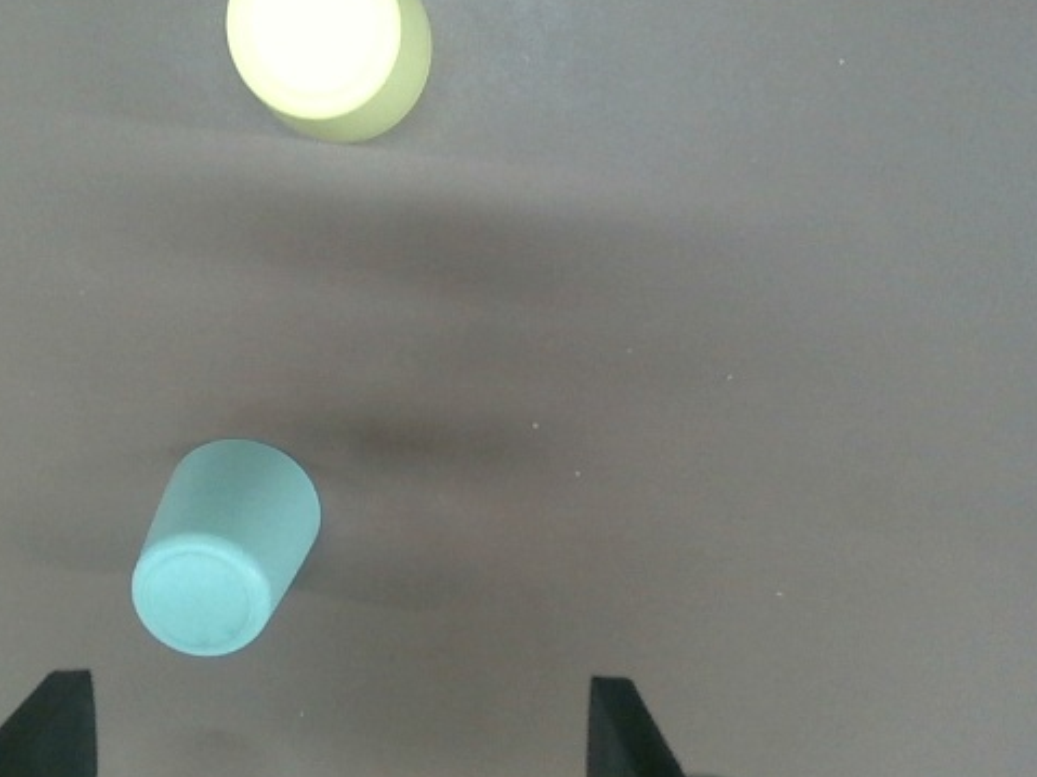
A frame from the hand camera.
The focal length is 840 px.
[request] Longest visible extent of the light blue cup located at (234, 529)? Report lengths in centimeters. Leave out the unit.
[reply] 9.9
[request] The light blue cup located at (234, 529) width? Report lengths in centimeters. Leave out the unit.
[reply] 6.4
